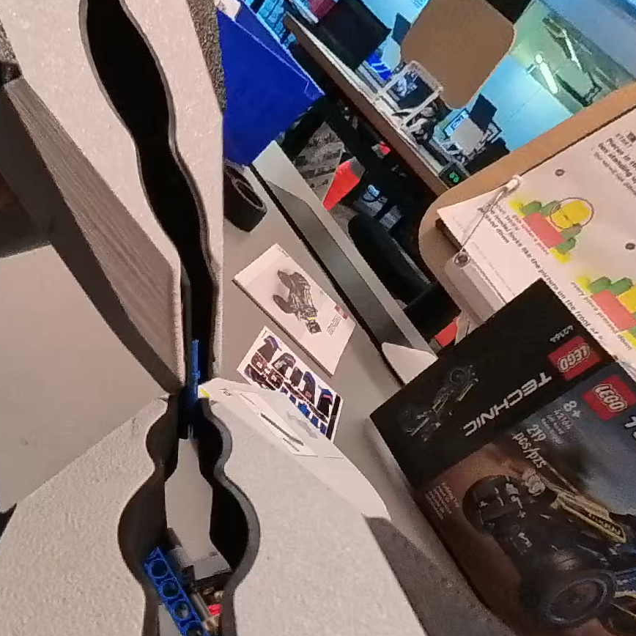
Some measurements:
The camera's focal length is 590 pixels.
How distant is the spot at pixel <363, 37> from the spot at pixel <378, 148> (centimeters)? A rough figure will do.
roughly 279 cm
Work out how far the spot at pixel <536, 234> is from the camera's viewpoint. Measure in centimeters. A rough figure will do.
Depth: 55 cm.
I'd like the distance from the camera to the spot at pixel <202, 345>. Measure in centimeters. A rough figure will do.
Maybe 13 cm.
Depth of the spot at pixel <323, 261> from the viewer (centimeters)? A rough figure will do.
67 cm or so.
